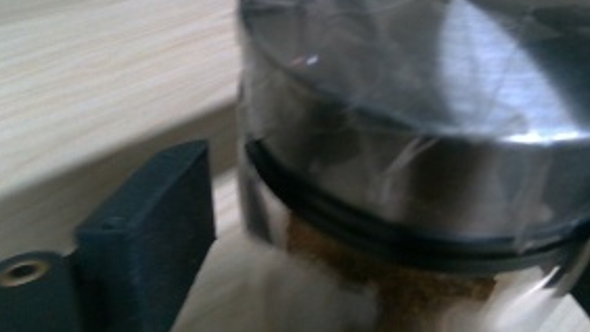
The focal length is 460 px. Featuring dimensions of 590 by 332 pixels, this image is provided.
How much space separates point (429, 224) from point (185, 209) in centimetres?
4.4

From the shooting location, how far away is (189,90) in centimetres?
21.3

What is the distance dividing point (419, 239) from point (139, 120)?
6.36 inches

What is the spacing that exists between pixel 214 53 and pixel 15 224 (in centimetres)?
12.1

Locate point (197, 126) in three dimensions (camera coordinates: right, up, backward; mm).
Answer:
(-41, 17, -197)

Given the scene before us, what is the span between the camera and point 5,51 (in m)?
0.232

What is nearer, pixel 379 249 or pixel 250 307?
pixel 379 249

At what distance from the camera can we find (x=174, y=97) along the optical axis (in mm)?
209

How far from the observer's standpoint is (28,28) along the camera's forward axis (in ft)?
0.811

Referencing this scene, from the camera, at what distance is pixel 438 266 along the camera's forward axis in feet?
0.208

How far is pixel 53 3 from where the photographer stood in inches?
10.54

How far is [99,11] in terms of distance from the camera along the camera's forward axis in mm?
261

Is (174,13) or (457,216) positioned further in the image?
(174,13)

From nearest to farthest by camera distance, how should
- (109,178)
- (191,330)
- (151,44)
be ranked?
1. (191,330)
2. (109,178)
3. (151,44)

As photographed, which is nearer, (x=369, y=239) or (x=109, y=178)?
(x=369, y=239)

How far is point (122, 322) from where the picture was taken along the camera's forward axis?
0.069m

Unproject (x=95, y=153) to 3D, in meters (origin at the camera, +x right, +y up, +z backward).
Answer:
(-0.078, 0.005, -0.183)

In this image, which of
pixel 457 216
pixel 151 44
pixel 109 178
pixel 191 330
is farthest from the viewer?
pixel 151 44

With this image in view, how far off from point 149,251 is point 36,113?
0.159 meters

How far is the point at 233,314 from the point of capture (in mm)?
138

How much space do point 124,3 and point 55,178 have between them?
0.141m

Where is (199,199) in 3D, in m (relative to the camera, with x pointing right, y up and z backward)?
(-0.018, -0.006, -0.089)
